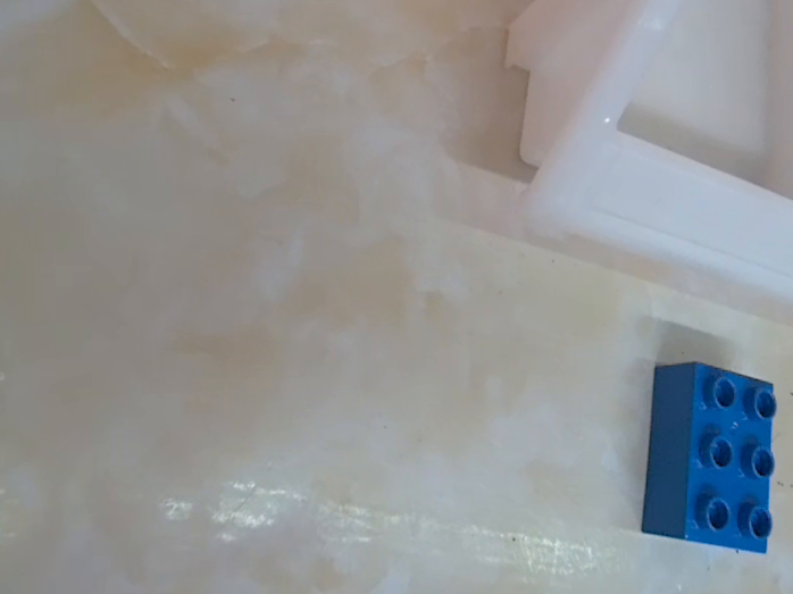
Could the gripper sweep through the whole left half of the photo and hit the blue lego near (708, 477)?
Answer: no
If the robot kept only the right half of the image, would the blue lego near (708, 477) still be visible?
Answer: yes
